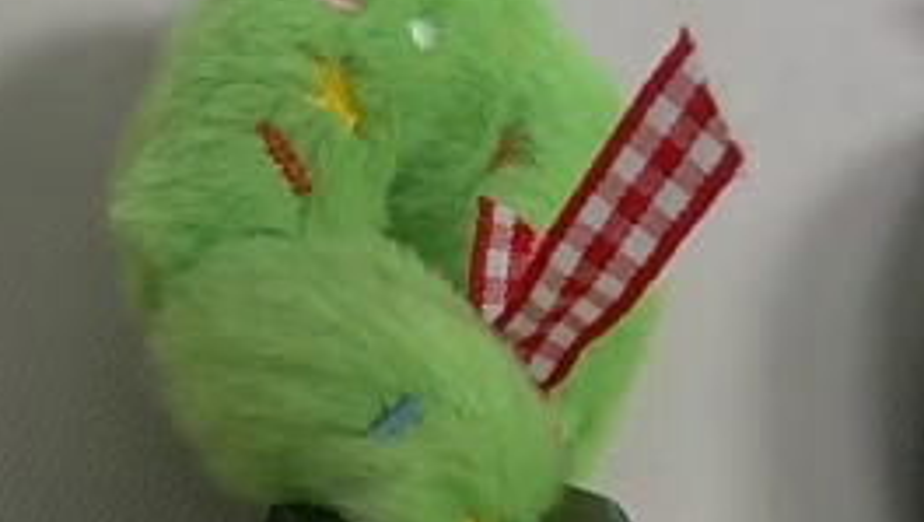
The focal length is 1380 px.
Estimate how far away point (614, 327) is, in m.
0.11
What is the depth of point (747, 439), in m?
0.14
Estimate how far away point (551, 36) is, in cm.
11.9
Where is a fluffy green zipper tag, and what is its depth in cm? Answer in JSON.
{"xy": [334, 257], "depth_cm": 9.6}
